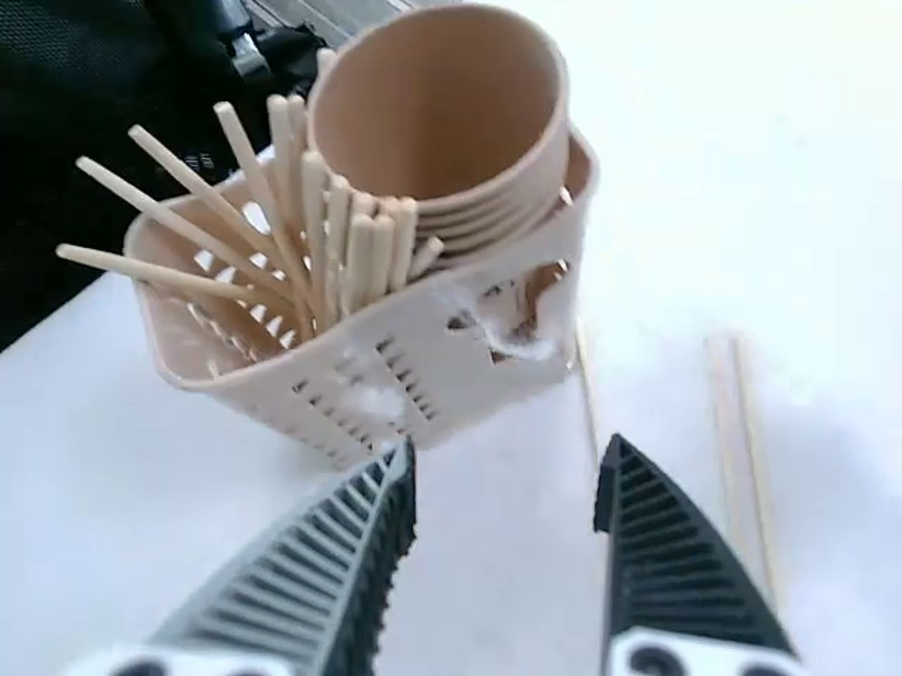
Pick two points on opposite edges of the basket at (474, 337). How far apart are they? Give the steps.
Real size ≈ 13.6 cm
Opposite edges: (204, 392), (579, 260)
Apparent size = √((579 - 204)² + (392 - 260)²) = 398 px
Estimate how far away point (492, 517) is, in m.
0.315
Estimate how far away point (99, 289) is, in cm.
41.2
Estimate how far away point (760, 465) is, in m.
0.305
